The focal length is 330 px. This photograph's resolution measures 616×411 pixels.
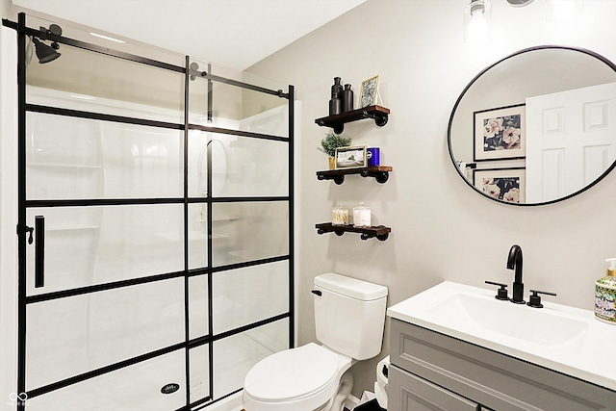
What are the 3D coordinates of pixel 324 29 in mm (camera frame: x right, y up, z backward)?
(112, 1176, -2199)

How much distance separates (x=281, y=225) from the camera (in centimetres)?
241

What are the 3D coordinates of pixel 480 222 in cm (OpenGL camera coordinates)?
(78, -8, -148)

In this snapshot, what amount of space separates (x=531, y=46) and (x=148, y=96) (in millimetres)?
1818

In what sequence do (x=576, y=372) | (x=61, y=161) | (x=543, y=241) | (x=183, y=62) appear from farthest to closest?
1. (x=183, y=62)
2. (x=61, y=161)
3. (x=543, y=241)
4. (x=576, y=372)

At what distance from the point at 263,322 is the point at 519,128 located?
192 centimetres

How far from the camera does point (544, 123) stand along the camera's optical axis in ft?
4.23

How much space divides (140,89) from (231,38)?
0.93 metres

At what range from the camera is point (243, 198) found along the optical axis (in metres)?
2.20

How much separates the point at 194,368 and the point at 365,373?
103 cm

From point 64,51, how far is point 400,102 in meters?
1.66

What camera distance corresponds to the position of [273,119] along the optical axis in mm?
2348

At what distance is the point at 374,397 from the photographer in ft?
5.84

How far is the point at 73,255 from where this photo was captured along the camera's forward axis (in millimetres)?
1603

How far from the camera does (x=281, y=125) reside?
2387 millimetres

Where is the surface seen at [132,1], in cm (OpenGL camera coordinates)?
(-103, 120, -194)

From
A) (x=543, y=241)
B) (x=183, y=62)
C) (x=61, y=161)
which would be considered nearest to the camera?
(x=543, y=241)

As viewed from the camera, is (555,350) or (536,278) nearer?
(555,350)

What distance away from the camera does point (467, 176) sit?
4.91 feet

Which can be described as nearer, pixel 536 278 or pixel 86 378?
pixel 536 278

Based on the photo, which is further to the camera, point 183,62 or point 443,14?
point 183,62

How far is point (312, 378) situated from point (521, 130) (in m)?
1.45

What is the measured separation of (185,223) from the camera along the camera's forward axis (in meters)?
1.94
